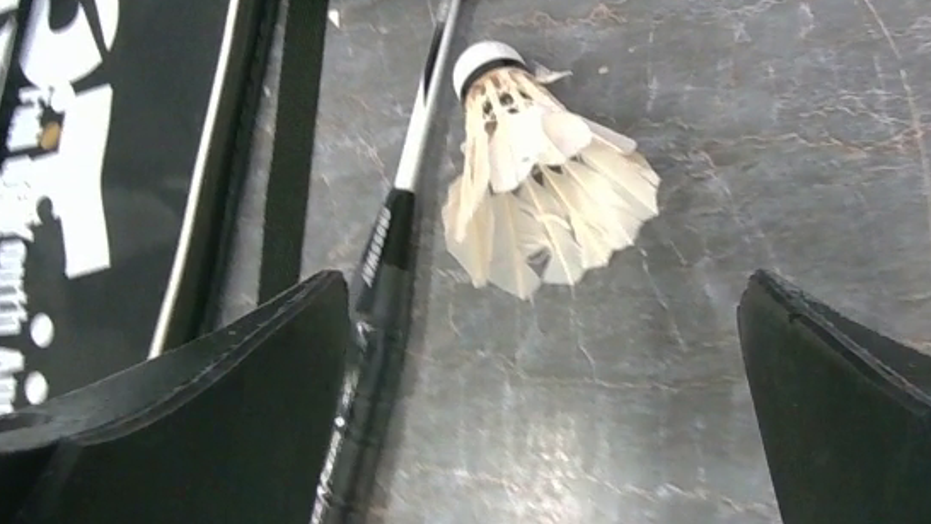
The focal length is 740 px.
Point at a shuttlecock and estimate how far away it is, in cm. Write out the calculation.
Pixel: (551, 203)
Edge pixels: (463, 166), (659, 179)
Apparent size = sqrt((659 - 463)^2 + (179 - 166)^2) = 196 px
Real size: about 5.8 cm
Depth = focal length * real size / apparent size = 740 * 5.8 / 196 = 21.9 cm
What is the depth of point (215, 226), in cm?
29.4
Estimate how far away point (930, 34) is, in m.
0.225
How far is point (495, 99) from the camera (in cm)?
23.3
